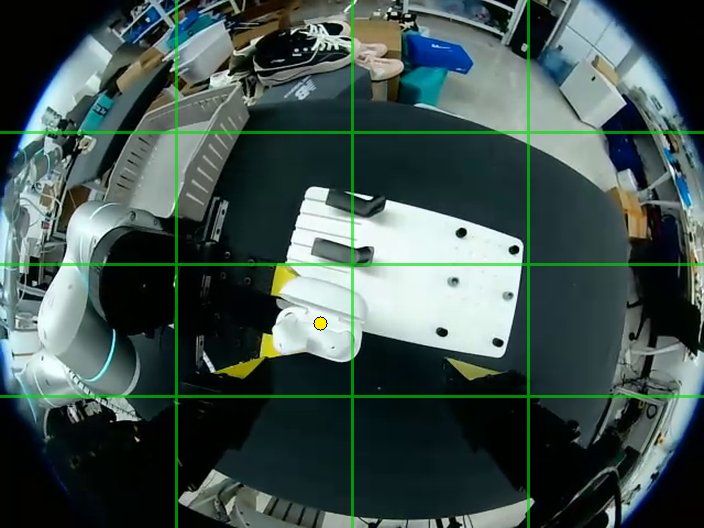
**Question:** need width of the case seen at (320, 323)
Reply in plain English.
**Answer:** Best guess: 1.8 inches.

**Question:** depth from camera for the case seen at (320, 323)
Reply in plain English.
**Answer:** I'd estimate 4.8 inches.

